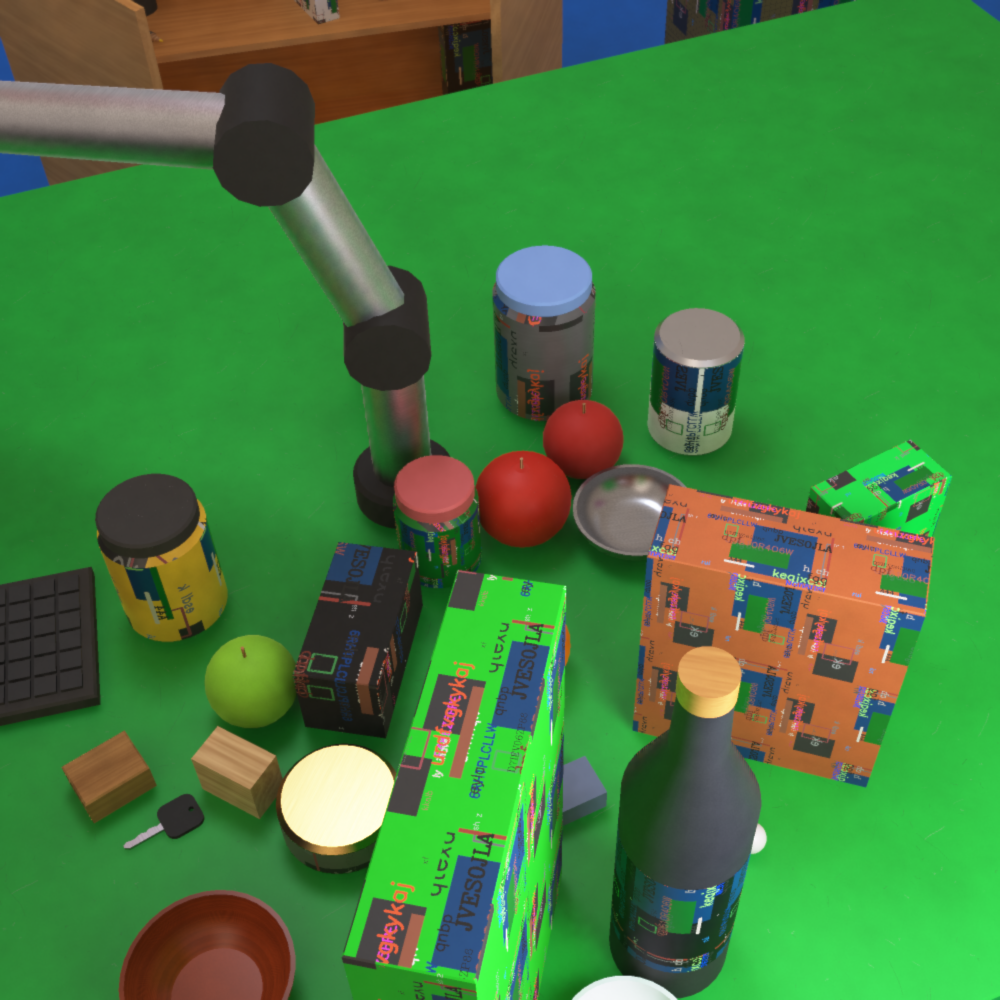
How far into the scene is the block at x=109, y=776, counting from the camera, in mm? Number only. 916
distance from camera to point x=186, y=675, in mm? Number only. 1004
The jar at x=161, y=557 is less than 2100mm from camera, true? Yes
Estimate the distance between the camera and the can at x=694, y=381. Give it in mm. Number only. 1076
is point x=418, y=447 more distant from the lens than point x=713, y=304 No
Point x=626, y=796 — depth, in mm? Number only. 709
Point x=205, y=975 is how far from the camera, in mm? Number only. 841
what is distance of point x=826, y=805 to the camera
Give it in mm. Number only. 915
